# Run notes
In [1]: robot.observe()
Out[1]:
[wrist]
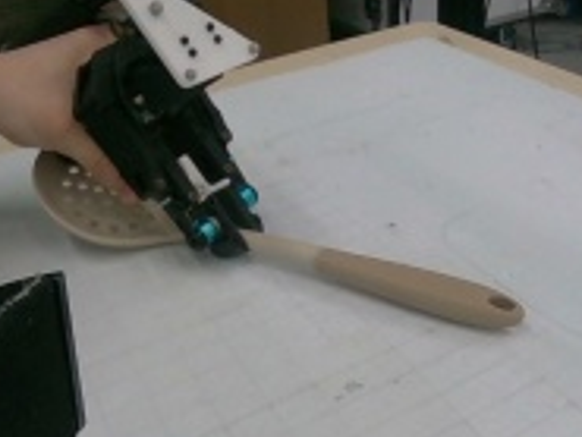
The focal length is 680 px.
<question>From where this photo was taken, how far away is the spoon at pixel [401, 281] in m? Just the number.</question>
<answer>0.365</answer>
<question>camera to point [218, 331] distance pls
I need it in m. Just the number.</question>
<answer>0.373</answer>
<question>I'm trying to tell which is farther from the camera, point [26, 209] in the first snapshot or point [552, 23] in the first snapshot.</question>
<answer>point [552, 23] in the first snapshot</answer>
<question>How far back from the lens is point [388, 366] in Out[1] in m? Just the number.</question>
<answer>0.333</answer>
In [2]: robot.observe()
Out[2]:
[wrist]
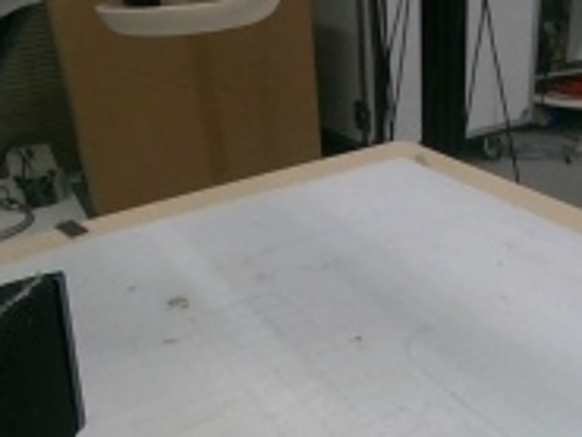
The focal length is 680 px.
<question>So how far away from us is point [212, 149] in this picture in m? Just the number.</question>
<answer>2.132</answer>
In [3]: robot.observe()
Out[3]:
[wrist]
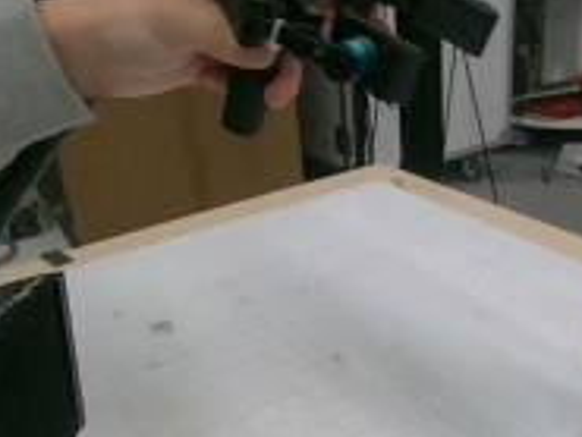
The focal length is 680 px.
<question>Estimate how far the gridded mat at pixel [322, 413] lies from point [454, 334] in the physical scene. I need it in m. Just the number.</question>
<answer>0.126</answer>
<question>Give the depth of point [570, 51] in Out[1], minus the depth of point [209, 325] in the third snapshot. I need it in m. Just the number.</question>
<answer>2.044</answer>
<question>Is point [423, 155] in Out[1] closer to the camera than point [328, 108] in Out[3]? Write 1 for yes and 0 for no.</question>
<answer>1</answer>
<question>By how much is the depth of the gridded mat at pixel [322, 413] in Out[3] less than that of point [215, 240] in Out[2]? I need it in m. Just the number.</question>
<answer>0.229</answer>
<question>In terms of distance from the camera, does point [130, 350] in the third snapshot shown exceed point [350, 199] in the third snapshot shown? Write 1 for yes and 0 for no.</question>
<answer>0</answer>
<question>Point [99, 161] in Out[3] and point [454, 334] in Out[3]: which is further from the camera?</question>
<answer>point [99, 161] in Out[3]</answer>
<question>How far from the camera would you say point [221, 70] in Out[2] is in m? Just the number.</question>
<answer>2.073</answer>
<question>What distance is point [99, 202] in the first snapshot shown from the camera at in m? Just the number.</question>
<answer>0.463</answer>
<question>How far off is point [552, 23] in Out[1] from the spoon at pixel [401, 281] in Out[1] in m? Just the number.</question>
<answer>2.873</answer>
